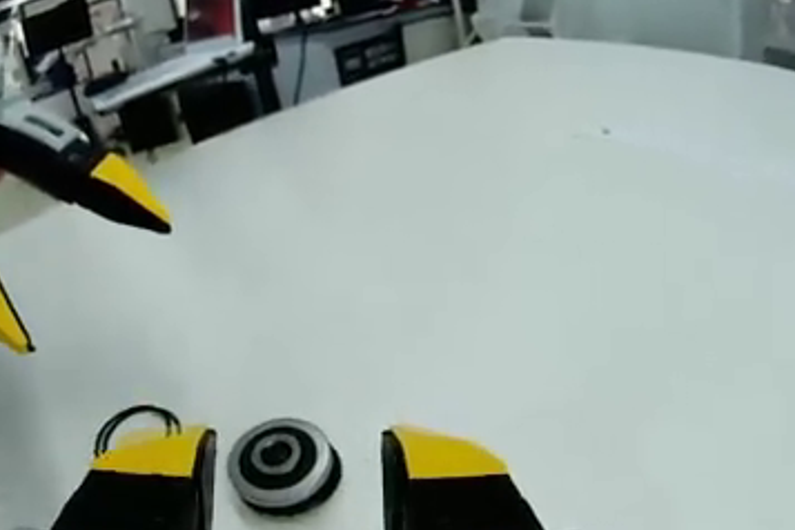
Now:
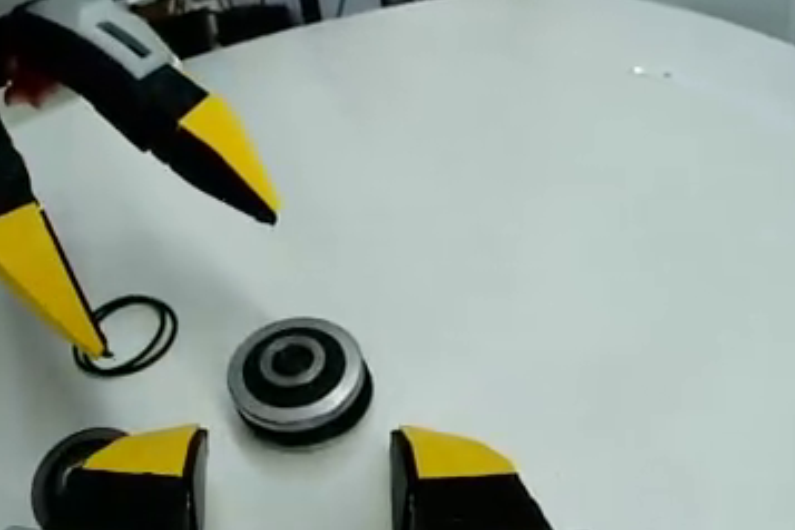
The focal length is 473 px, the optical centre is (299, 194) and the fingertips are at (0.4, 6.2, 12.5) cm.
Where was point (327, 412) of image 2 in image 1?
[307, 489]
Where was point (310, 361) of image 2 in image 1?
[290, 453]
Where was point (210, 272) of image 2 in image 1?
[199, 368]
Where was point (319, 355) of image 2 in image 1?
[296, 448]
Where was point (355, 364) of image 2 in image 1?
[325, 450]
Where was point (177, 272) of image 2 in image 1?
[171, 374]
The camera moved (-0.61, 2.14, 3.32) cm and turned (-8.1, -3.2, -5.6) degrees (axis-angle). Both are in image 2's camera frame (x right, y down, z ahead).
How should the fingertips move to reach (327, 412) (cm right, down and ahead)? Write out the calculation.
In image 1: (307, 489)
Lens distortion: too large to triangulate
Depth by eye ~ 11.9 cm
Right of the camera ~ 0.8 cm
Down from the camera ~ 5.9 cm
Offset = (right, down, depth) - fingertips = (0.8, 5.9, 11.9) - (0.4, 6.2, 12.5) = (0.4, -0.3, -0.6) cm
Between the fingers? yes
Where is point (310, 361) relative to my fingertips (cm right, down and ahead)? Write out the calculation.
In image 1: (290, 453)
Lens distortion: too large to triangulate
Depth by eye ~ 13.4 cm
Right of the camera ~ 0.3 cm
Down from the camera ~ 4.9 cm
Offset = (right, down, depth) - fingertips = (0.3, 4.9, 13.4) - (0.4, 6.2, 12.5) = (-0.1, -1.3, 0.9) cm
Between the fingers? maybe
